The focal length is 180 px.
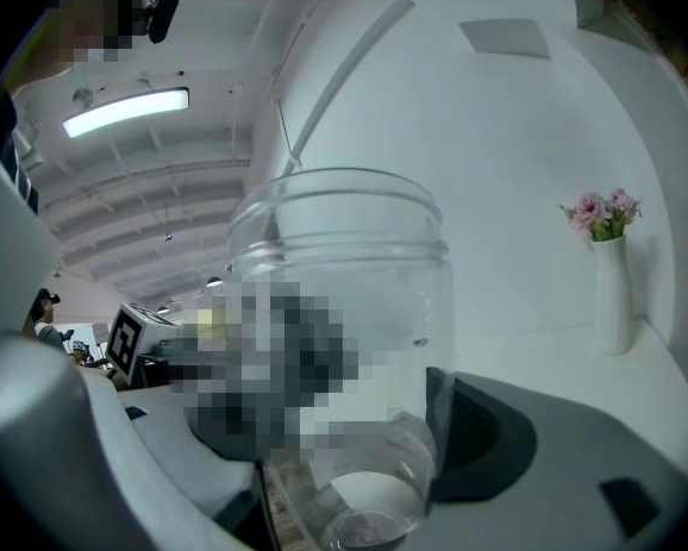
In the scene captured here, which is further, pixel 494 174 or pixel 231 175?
pixel 231 175

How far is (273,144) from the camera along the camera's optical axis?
148.6 centimetres

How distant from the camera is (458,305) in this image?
56.0cm

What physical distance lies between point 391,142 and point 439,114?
21.9cm

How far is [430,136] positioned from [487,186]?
0.261 meters

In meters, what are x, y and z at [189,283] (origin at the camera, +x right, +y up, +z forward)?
(-4.884, -0.273, 4.784)

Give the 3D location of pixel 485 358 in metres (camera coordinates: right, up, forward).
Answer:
(0.434, -0.263, 0.436)

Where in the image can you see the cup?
[344,359]

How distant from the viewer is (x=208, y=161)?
6.417ft

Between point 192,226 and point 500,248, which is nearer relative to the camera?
point 500,248

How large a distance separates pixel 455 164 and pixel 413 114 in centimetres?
25.8

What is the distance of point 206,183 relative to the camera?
2654 millimetres

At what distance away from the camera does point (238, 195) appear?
320.9cm

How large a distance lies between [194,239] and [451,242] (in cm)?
560.2

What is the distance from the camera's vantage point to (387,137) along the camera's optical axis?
1.983ft

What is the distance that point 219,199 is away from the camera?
119.00 inches

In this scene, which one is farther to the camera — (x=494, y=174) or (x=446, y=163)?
(x=446, y=163)

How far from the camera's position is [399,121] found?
54.1 centimetres
